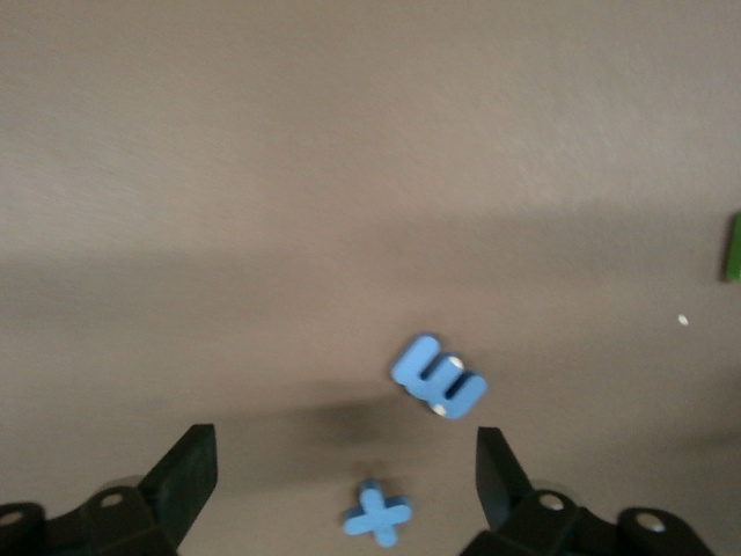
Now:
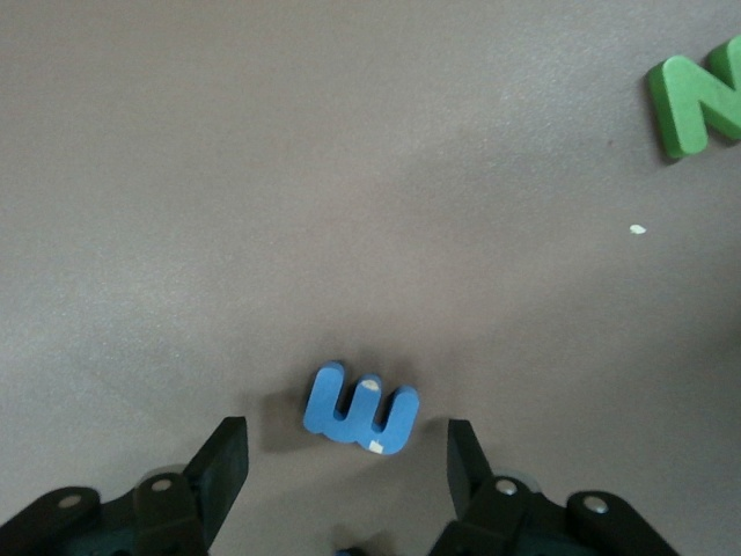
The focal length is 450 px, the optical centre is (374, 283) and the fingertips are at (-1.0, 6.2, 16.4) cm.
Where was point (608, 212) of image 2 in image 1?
[663, 301]
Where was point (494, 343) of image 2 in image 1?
[552, 364]
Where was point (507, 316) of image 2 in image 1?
[569, 348]
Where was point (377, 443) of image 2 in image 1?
[442, 407]
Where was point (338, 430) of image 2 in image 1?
[416, 387]
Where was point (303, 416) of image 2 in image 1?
[393, 367]
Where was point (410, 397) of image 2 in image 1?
[480, 381]
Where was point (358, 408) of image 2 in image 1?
[438, 375]
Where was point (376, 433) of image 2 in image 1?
[444, 399]
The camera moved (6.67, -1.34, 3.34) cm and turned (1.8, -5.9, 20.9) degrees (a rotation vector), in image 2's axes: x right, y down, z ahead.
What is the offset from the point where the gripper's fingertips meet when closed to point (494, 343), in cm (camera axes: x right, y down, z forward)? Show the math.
Match in image 1: (552, 364)
Lens distortion: small
Without the rotation = (552, 364) rotated by (-1.8, 5.9, -20.9) degrees = (629, 301)
Shift in x = 629 - 494 = 135 px
Pixels from centre = 629 - 374 = 255 px
Depth = (focal length · move right - pixels from centre · move ahead) / shift = (450 · 6.67 - 255 · 3.34) / 135 = (3001.5 - 851.7) / 135 = 2149.8 / 135 = 15.9 cm
Right of the camera = (x - centre x) · depth / focal length = (494 - 374) · 15.9 / 450 = 4.2 cm
Down from the camera = (y - centre y) · depth / focal length = (343 - 283) · 15.9 / 450 = 2.1 cm
From the fingertips = (right, down, depth) - fingertips = (4.2, 2.1, 15.9) - (-1.0, 6.2, 16.4) = (5.2, -4.1, -0.5) cm
Would closing now pinch that exact spot? no
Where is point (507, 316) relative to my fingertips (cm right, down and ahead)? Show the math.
Match in image 1: (569, 348)
Lens distortion: small
Without the rotation = (569, 348) rotated by (-1.8, 5.9, -20.9) degrees = (640, 279)
Shift in x = 640 - 507 = 133 px
Pixels from centre = 640 - 374 = 266 px
Depth = (focal length · move right - pixels from centre · move ahead) / shift = (450 · 6.67 - 266 · 3.34) / 133 = (3001.5 - 888.44) / 133 = 2113.06 / 133 = 15.9 cm
Right of the camera = (x - centre x) · depth / focal length = (507 - 374) · 15.9 / 450 = 4.7 cm
Down from the camera = (y - centre y) · depth / focal length = (316 - 283) · 15.9 / 450 = 1.2 cm
From the fingertips = (right, down, depth) - fingertips = (4.7, 1.2, 15.9) - (-1.0, 6.2, 16.4) = (5.7, -5.0, -0.5) cm
Would closing now pinch that exact spot? no
